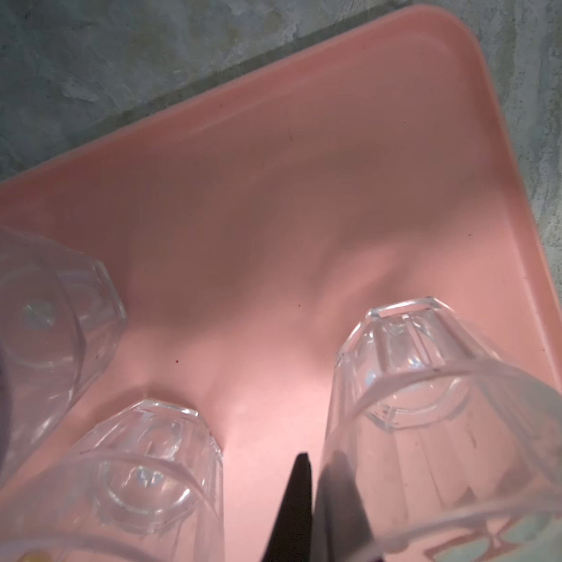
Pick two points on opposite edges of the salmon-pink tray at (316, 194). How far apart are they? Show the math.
True size ~ 17.3 cm
Edges: (179, 104), (322, 439)
Size in the image = sqrt((322 - 179)**2 + (439 - 104)**2) = 364 px
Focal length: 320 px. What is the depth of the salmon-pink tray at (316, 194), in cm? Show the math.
Depth = focal length * true size / size in the image = 320 * 17.3 / 364 = 15.2 cm
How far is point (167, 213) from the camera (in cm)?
15.0
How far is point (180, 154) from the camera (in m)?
0.148
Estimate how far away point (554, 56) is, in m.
0.187
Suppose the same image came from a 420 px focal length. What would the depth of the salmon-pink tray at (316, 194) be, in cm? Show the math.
Depth = focal length * true size / size in the image = 420 * 17.3 / 364 = 20.0 cm
